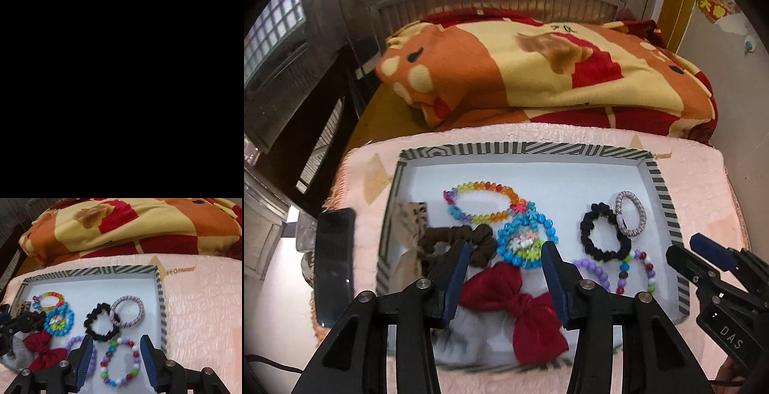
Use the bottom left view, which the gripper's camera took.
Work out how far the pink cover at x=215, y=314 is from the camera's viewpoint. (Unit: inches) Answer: 8 in
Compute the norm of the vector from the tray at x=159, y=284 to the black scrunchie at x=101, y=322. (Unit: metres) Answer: 0.11 m
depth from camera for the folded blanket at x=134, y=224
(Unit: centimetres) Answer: 23 cm
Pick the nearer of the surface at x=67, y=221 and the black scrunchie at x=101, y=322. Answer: the black scrunchie at x=101, y=322
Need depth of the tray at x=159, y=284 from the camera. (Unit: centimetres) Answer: 20 cm
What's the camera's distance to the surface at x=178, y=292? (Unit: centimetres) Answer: 23 cm
